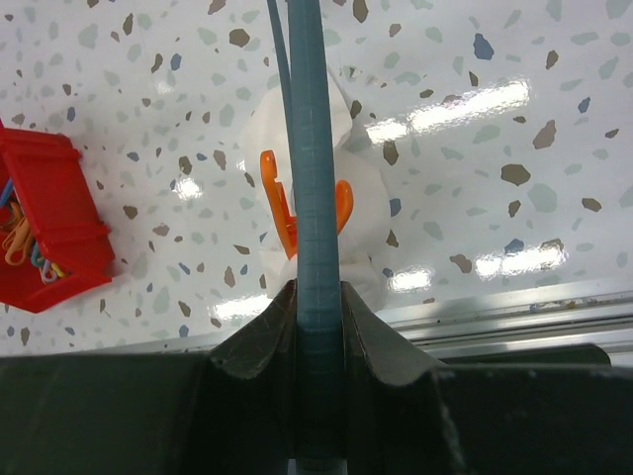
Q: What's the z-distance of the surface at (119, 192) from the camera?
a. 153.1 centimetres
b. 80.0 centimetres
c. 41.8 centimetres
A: c.
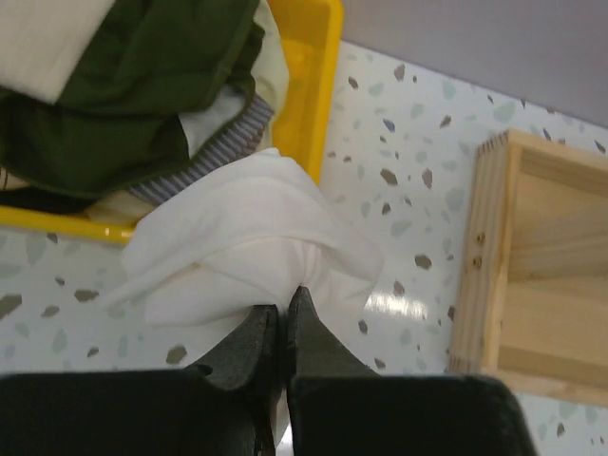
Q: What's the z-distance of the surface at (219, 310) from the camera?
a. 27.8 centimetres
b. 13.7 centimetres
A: b.
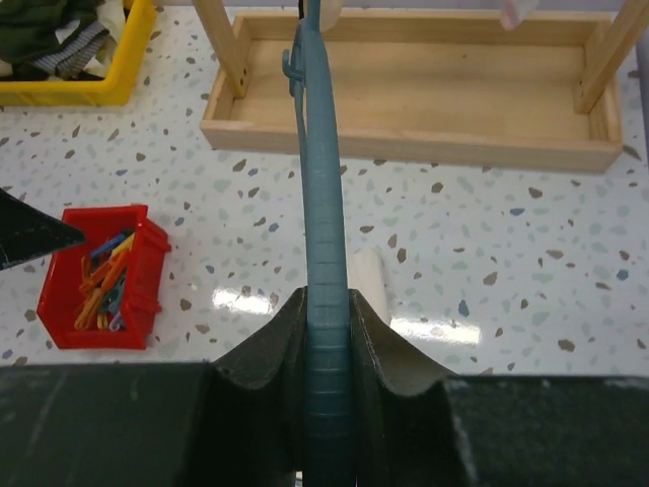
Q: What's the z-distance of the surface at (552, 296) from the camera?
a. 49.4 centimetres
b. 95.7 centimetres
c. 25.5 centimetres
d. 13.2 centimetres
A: a.
